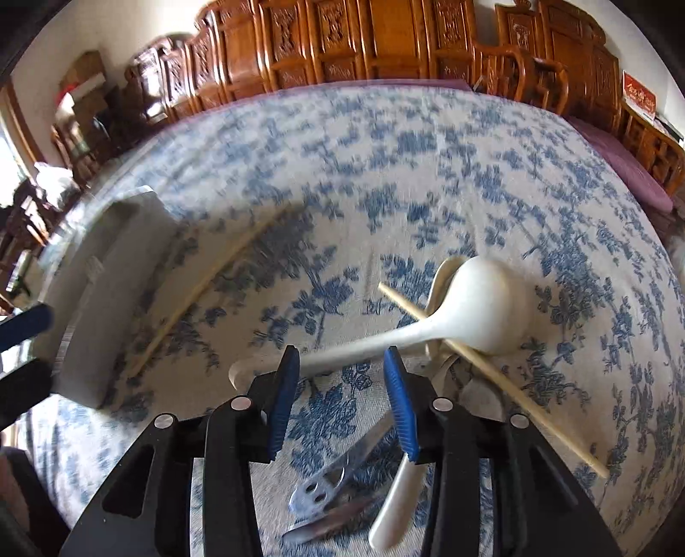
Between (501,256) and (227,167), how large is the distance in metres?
0.31

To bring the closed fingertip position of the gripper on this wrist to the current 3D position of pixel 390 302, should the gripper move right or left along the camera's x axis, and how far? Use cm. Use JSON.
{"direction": "right", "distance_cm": 2.7}

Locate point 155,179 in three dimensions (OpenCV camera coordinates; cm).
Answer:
(-31.6, -18.7, 33.7)

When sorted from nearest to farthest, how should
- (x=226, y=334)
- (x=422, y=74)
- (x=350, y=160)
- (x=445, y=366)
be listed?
(x=445, y=366) → (x=226, y=334) → (x=350, y=160) → (x=422, y=74)

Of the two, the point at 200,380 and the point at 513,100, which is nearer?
the point at 200,380

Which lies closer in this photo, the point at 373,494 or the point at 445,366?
the point at 373,494

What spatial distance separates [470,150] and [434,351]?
23.5 centimetres

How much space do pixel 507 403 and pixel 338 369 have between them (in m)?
0.09

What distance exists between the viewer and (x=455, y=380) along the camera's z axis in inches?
4.73

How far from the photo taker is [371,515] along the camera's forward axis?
0.09m

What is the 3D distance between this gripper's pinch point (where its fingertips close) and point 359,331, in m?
0.02

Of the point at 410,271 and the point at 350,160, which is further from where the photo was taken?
the point at 350,160

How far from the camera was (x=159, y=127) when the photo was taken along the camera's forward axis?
3.696 feet

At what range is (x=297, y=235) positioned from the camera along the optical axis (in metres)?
0.19

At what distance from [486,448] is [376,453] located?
6.2cm

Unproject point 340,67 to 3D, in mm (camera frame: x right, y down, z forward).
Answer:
(-3, -937, 820)

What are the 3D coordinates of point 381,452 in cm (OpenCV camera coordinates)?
(1.9, 7.7, 10.7)

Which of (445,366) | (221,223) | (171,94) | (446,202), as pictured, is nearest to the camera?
(445,366)

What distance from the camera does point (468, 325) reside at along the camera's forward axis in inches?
4.39

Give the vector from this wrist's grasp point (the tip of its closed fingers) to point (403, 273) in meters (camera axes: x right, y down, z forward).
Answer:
(0.038, -0.046, 0.031)

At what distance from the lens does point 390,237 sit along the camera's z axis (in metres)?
0.18

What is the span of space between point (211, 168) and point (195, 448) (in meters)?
0.34

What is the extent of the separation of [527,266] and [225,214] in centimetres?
25.6

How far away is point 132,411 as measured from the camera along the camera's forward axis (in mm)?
129

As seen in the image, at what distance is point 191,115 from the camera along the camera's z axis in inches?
41.71

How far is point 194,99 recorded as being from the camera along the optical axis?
991mm

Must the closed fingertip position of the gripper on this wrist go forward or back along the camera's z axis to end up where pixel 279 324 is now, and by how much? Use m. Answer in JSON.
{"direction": "forward", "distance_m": 0.024}
